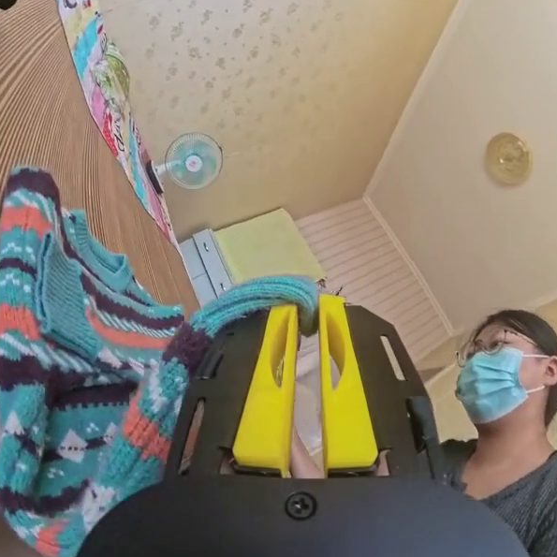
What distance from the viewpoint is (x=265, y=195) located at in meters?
3.212

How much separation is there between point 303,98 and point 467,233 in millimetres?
2329

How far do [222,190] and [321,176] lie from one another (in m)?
1.312

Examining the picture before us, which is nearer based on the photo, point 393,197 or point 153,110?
point 153,110

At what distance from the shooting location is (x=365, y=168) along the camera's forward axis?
137.81 inches

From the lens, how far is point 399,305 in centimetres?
364.5

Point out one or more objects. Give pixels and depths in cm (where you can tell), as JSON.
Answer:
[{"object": "ceiling lamp", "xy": [508, 156], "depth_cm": 169.2}, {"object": "person", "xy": [516, 421]}, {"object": "patterned sweater", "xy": [76, 394]}]

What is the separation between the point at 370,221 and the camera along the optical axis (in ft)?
13.549

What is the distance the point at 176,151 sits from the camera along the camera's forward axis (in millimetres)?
1904

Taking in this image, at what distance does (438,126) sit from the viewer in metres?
2.326

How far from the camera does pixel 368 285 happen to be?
3.718m

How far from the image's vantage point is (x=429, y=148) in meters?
2.601

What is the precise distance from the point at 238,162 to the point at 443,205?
2437 millimetres

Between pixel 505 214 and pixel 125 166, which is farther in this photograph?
pixel 505 214

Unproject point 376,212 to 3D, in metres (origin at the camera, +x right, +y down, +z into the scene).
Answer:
(1.607, -1.130, 4.138)

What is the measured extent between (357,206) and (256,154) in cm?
222.9

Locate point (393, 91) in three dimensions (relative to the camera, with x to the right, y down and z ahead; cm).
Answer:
(120.2, -213.5, 236.6)

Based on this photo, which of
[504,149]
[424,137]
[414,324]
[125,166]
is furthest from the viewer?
[414,324]
